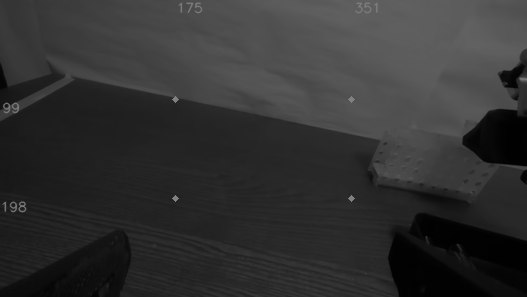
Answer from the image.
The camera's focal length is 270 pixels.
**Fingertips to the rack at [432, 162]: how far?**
Roughly 44.9 cm.

